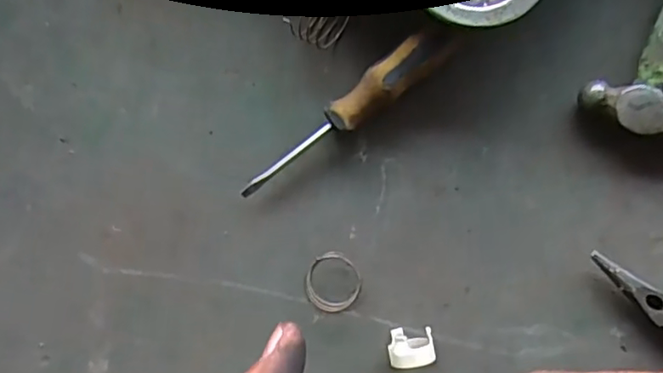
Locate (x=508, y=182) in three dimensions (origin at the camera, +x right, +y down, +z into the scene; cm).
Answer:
(11.0, -0.2, 37.5)

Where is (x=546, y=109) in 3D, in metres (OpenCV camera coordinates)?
(0.132, -0.047, 0.371)

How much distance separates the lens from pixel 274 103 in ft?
1.291

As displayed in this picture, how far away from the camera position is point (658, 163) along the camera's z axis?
36.5 cm

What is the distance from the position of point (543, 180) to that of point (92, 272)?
298 millimetres

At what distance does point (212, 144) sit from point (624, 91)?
0.831 feet

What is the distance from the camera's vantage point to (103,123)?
1.323 ft

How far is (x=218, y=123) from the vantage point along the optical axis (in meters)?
0.396

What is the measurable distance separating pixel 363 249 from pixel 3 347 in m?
0.253

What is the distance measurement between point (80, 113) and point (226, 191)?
0.114 m

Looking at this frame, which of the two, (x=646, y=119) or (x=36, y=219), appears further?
(x=36, y=219)

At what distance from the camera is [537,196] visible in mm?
373

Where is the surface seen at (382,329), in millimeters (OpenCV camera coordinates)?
(32, 91, 381)

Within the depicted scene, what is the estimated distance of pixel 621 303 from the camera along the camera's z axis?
0.364 meters

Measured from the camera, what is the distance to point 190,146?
0.396m

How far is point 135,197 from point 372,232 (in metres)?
0.158

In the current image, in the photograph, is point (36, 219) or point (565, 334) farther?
point (36, 219)

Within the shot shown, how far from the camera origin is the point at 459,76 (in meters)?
0.374

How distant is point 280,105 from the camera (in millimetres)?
394

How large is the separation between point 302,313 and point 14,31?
27.2 centimetres
